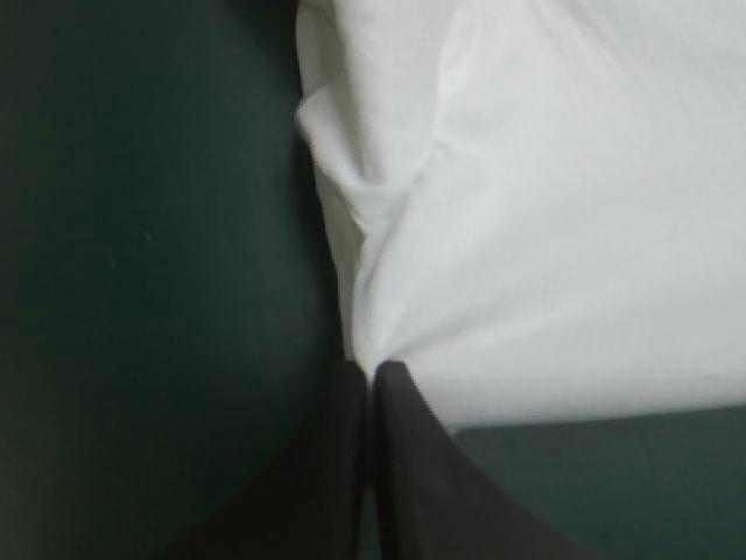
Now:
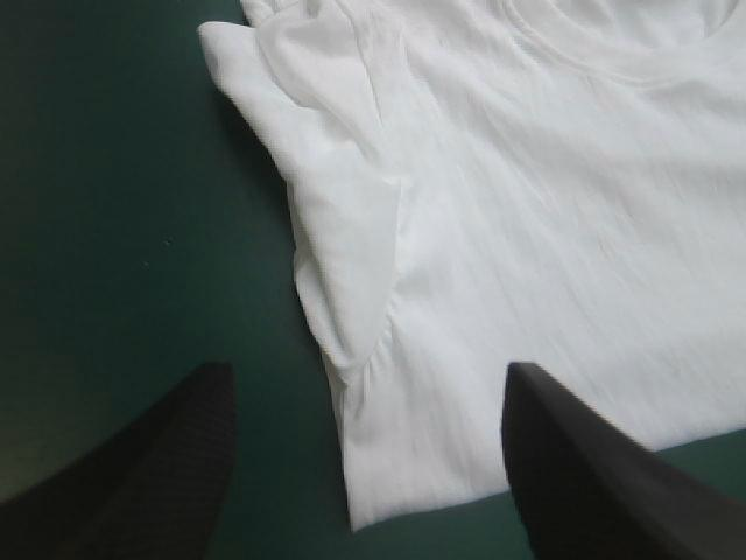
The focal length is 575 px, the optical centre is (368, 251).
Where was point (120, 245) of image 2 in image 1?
[71, 228]
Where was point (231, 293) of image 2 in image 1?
[234, 311]
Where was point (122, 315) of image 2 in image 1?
[63, 336]
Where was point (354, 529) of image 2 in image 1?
out of view
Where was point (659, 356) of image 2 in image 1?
out of view
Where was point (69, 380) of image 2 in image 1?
out of view
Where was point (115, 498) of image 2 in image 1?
on the gripper
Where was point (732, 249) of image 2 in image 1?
out of view
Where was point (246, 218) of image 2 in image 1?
[264, 203]
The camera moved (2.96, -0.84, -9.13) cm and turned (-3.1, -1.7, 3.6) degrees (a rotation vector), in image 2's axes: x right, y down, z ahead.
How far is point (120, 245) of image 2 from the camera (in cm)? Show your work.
Match in image 1: (71, 228)
Lens distortion: small
With the camera's turn undone = (71, 228) rotated by (3.1, 1.7, -3.6) degrees = (90, 215)
Disparity in x = 90 - 120 = -30 px
Pixels from centre = 90 - 368 = -278 px
Depth = (focal length · move right - pixels from centre · move ahead) / disparity = (575 · 2.96 - (-278) · (-9.13)) / (-30) = (1702 - 2538.14) / (-30) = -836.14 / (-30) = 27.9 cm
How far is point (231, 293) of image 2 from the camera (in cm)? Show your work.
Match in image 1: (234, 311)
Lens distortion: small
With the camera's turn undone = (234, 311) rotated by (3.1, 1.7, -3.6) degrees = (255, 287)
Disparity in x = 255 - 231 = 24 px
Pixels from centre = 255 - 368 = -113 px
Depth = (focal length · move right - pixels from centre · move ahead) / disparity = (575 · 2.96 - (-113) · (-9.13)) / 24 = (1702 - 1031.69) / 24 = 670.31 / 24 = 27.9 cm
